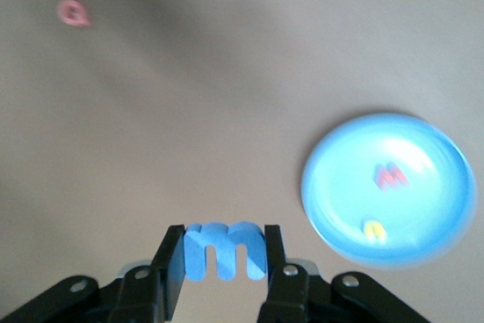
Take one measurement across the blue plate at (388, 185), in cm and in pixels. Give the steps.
Real size ≈ 19.6 cm
Opposite edges: (322, 235), (455, 146)
Size in pixels = √((455 − 322)² + (235 − 146)²) = 160 px
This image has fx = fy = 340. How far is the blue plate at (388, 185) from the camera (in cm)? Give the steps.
Distance = focal length × real size / size in pixels = 340 × 19.6 / 160 = 41.7 cm
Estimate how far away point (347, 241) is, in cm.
44.9
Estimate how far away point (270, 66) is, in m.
0.42
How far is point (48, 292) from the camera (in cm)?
10.4
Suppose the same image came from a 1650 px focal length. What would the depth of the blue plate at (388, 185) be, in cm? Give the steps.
Distance = focal length × real size / size in pixels = 1650 × 19.6 / 160 = 202.1 cm
